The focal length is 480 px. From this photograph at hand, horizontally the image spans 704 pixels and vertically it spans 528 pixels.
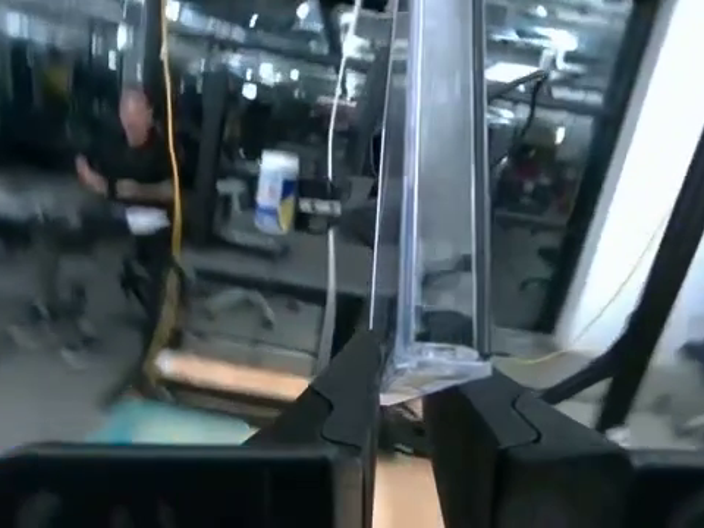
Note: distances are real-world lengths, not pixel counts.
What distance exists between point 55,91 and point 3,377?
1.898 metres

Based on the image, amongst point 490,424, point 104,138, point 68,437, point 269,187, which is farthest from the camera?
point 104,138

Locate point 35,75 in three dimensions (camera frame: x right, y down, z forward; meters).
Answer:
(-1.997, -1.191, 2.966)

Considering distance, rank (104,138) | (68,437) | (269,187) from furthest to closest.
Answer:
(104,138), (68,437), (269,187)

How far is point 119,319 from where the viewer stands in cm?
277.3

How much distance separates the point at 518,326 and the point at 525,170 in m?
1.223

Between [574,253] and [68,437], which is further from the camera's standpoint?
[574,253]

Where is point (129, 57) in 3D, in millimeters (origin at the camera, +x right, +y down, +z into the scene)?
(-1394, -1292, 2958)

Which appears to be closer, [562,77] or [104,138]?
[104,138]

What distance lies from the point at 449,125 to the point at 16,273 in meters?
3.709

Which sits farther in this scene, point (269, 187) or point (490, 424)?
point (269, 187)

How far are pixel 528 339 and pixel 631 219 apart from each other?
1.119 m

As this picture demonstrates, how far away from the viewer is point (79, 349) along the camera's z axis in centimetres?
238.1

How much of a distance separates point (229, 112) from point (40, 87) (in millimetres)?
2734

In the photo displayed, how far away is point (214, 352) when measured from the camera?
2545 mm

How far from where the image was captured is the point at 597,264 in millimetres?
3221

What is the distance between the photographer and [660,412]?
108.09 inches

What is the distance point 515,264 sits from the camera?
3.711 m

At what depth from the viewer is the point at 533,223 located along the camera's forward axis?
3.581m

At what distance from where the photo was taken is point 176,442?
0.656 m

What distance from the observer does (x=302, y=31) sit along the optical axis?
3.079 meters

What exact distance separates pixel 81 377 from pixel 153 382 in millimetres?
1675

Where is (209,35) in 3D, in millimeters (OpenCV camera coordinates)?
(-914, -1457, 3025)
